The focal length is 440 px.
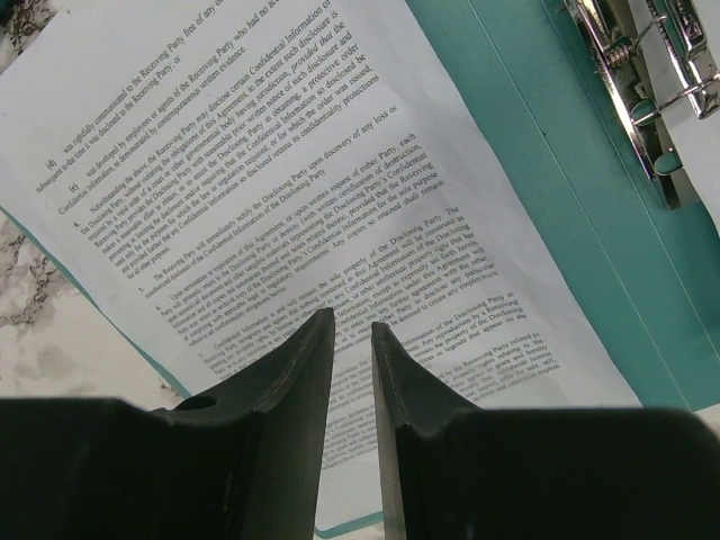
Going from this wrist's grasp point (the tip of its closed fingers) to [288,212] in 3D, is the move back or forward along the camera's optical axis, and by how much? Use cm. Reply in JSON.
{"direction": "forward", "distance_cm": 5.1}

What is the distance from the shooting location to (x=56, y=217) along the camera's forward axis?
0.716 feet

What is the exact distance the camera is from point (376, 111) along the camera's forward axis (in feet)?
0.57

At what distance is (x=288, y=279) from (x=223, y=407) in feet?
0.45

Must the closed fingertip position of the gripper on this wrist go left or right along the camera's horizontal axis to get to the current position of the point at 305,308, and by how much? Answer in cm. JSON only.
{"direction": "left", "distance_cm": 2.2}

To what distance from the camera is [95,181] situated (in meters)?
0.21

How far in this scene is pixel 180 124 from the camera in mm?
190

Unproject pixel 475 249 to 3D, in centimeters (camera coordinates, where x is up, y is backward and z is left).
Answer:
(1.1, -19.1, -4.9)

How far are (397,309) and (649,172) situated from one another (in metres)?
0.12

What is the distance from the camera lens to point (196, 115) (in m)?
0.19

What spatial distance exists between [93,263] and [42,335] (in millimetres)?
70

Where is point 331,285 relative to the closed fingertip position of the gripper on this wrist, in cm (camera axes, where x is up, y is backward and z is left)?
(1.4, -6.2, 0.9)

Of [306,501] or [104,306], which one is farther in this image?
[104,306]

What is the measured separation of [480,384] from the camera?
0.22 metres

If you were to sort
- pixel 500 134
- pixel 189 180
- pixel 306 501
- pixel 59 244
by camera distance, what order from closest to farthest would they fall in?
1. pixel 306 501
2. pixel 500 134
3. pixel 189 180
4. pixel 59 244

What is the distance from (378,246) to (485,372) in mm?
84

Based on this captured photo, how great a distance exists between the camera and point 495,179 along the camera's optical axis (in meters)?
0.18

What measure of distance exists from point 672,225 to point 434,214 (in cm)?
9.6

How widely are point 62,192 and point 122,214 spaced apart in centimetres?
3.1

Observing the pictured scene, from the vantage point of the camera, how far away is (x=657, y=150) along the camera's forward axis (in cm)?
16.3

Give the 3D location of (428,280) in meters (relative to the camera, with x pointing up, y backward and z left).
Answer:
(-0.002, -0.204, -0.030)

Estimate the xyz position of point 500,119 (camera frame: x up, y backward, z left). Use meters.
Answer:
(0.061, -0.171, -0.054)

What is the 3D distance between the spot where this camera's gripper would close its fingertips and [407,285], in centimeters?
6.4

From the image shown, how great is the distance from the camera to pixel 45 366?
0.27 metres

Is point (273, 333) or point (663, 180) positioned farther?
point (273, 333)

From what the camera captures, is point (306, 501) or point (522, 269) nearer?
point (306, 501)

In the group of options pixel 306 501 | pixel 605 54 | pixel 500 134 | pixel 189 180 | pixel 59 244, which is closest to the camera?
pixel 306 501
